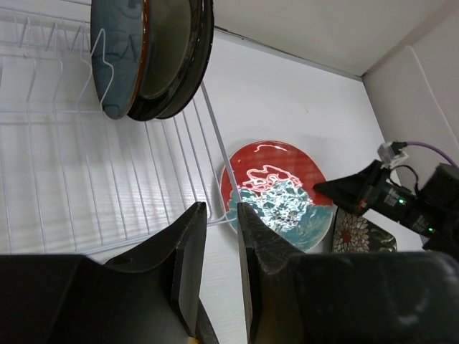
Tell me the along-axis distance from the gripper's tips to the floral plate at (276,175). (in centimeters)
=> approx. 25.8 cm
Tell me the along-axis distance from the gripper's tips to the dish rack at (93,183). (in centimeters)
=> approx. 15.5 cm
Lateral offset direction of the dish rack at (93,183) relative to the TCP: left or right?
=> left
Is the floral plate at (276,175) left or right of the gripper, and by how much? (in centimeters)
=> right by 9.3 cm
